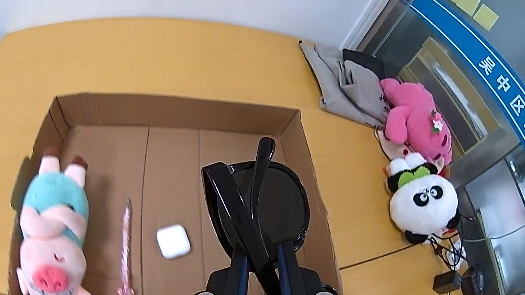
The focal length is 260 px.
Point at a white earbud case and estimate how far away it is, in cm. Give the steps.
Location: (173, 241)
Edge pixels: (168, 225), (178, 257)
Size in the image = sqrt((178 - 168)^2 + (257 - 225)^2) = 34 px
Real size ≈ 4.7 cm
Depth = focal length * real size / size in the image = 260 * 4.7 / 34 = 35.9 cm
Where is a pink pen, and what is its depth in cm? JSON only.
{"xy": [126, 253], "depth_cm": 31.4}
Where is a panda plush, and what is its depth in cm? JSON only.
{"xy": [423, 203], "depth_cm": 46.6}
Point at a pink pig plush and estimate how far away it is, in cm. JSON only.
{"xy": [53, 228], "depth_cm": 20.9}
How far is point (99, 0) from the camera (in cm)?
50.3
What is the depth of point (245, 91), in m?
0.572
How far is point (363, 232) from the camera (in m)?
0.491
